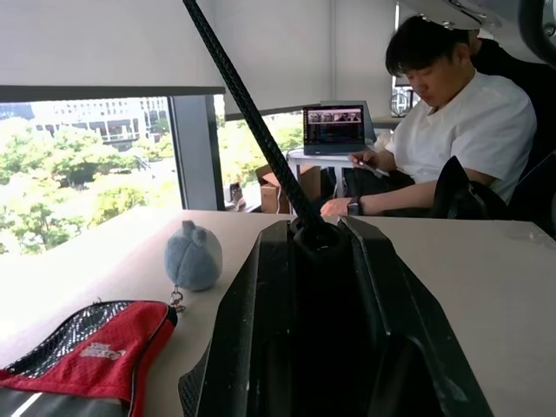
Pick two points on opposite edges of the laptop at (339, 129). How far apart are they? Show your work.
Physical size ~ 21.6 cm
Endpoints: (304, 130), (364, 129)
Size in pixels = sqrt((364 - 304)**2 + (130 - 129)**2) = 60 px
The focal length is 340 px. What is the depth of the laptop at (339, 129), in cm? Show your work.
Distance = focal length * physical size / size in pixels = 340 * 21.6 / 60 = 122.4 cm
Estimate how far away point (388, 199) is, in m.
0.871
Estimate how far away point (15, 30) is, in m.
0.507
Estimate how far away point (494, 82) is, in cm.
84.6
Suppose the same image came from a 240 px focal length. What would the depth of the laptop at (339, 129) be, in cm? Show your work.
Distance = focal length * physical size / size in pixels = 240 * 21.6 / 60 = 86.4 cm
